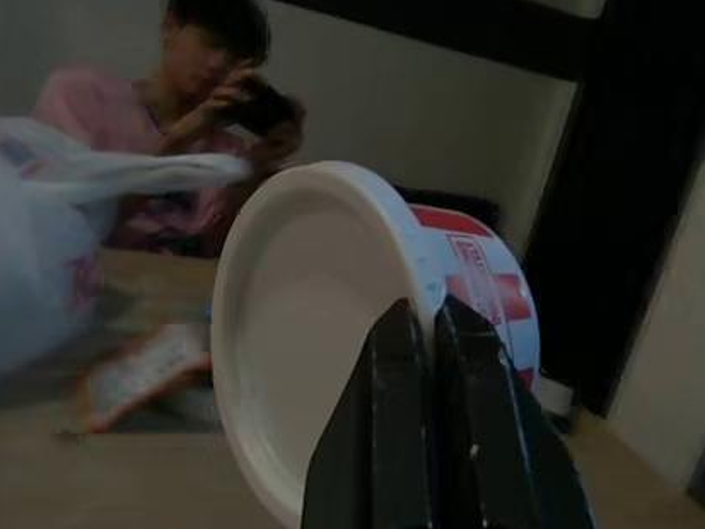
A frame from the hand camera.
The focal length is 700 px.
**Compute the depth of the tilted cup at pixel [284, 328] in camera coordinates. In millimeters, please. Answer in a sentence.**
Looking through the camera, the tilted cup at pixel [284, 328] is about 148 millimeters away.

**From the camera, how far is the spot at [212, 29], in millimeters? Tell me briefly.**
The spot at [212, 29] sits 1071 millimeters from the camera.

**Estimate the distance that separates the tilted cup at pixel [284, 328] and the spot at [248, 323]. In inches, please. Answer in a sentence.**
Measured point to point, the tilted cup at pixel [284, 328] and the spot at [248, 323] are 0.5 inches apart.

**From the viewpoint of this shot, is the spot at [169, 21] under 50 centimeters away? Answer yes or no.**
No

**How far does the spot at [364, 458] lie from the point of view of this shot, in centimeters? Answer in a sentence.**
The camera is separated from the spot at [364, 458] by 7.4 centimeters.

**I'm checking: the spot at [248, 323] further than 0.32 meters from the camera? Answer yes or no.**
No

